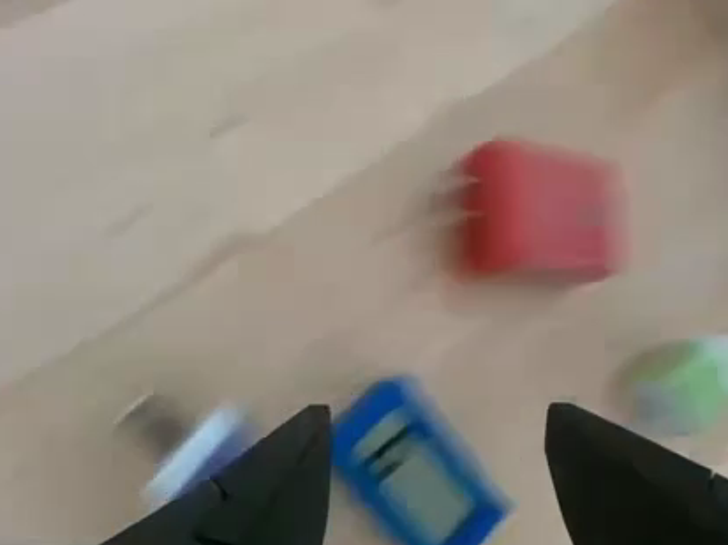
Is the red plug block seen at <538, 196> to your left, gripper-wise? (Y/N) N
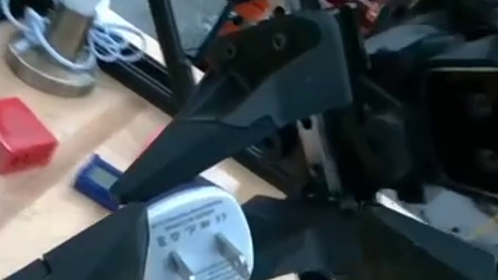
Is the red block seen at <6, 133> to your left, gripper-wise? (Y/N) Y
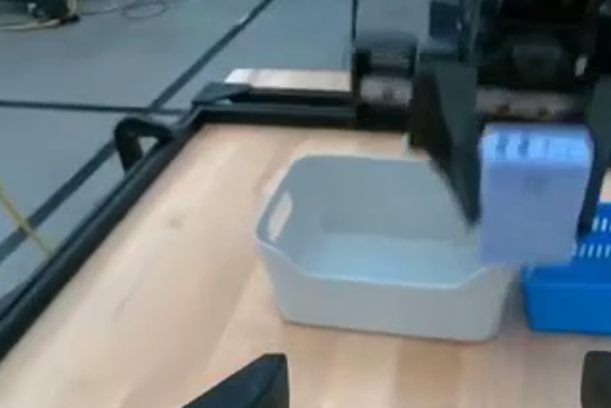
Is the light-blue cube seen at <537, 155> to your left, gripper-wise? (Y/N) N
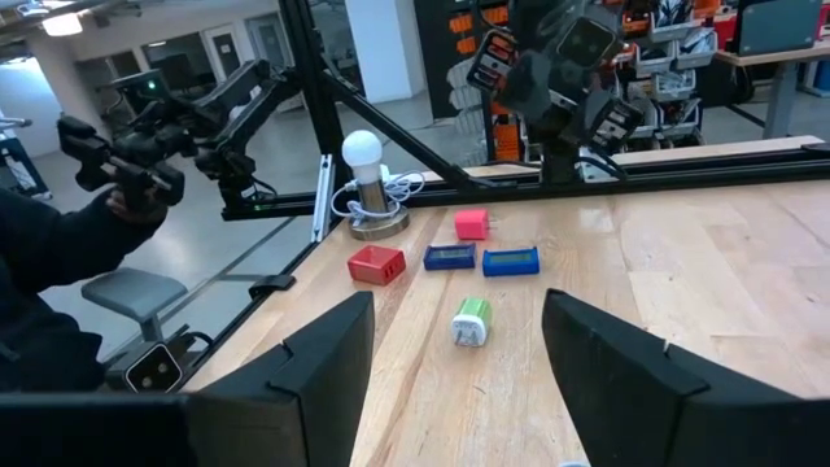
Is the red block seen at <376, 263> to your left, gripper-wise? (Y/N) Y
